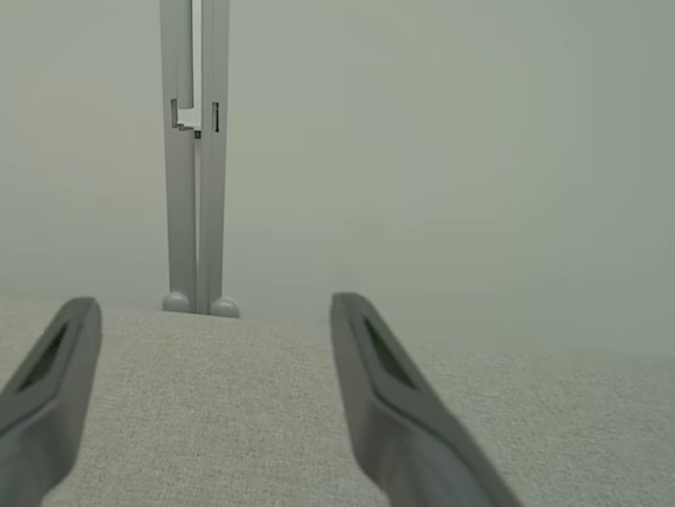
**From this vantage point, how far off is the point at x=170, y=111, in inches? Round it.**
28 inches

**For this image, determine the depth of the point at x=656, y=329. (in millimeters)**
804 millimeters

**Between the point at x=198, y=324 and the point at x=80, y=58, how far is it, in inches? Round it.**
16 inches

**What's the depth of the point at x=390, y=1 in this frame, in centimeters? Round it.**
66 centimeters

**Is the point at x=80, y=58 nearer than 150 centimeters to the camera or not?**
yes

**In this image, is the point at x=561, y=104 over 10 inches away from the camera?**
yes

